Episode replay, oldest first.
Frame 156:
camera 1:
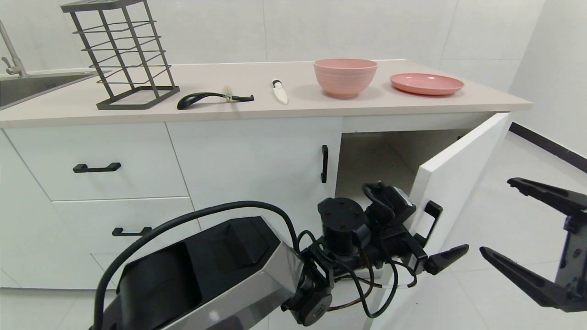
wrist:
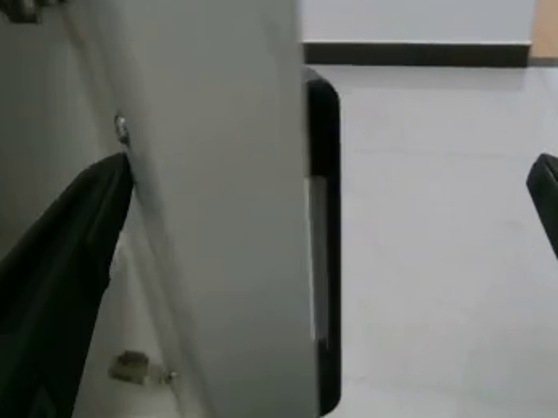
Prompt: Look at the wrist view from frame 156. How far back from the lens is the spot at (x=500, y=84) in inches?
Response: 59.4

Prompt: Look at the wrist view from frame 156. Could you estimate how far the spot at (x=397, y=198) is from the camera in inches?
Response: 42.9

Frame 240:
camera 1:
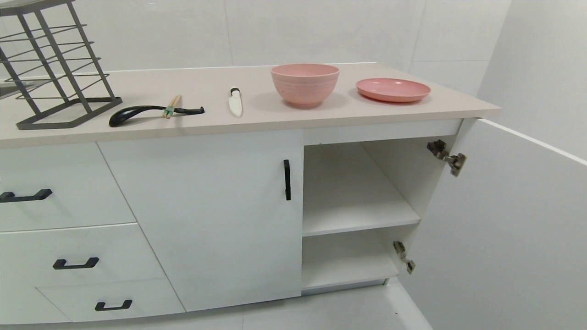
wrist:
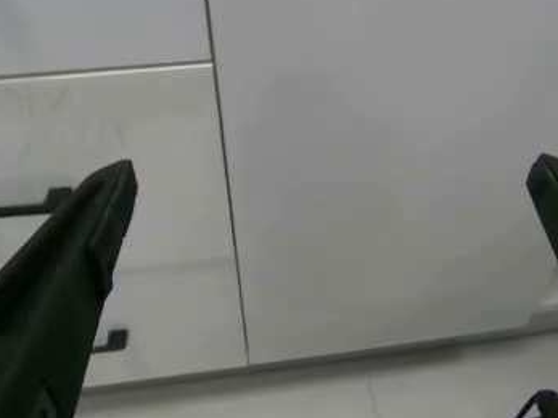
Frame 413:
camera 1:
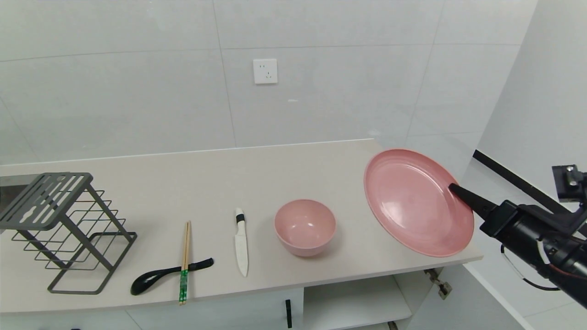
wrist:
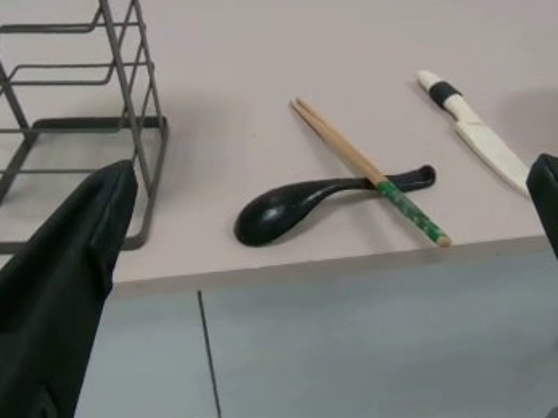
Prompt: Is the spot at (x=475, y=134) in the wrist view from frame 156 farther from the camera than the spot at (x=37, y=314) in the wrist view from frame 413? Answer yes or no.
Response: Yes.

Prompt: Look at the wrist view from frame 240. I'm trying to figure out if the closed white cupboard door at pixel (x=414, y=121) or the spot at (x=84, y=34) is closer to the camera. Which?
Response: spot at (x=84, y=34)

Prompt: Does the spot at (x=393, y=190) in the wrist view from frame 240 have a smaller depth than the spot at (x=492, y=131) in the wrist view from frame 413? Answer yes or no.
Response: No.

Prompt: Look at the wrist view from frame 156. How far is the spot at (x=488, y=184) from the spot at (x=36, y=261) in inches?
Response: 45.6

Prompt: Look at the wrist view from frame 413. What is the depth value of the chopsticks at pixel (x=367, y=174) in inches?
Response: 15.1

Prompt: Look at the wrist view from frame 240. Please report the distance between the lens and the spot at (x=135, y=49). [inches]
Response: 15.6

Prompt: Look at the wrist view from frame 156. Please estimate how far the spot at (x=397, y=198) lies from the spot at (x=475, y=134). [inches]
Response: 14.3

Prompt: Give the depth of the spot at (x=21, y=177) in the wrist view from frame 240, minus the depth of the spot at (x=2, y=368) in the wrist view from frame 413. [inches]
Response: 15.1

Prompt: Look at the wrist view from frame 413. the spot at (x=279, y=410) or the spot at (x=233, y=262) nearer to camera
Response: spot at (x=233, y=262)

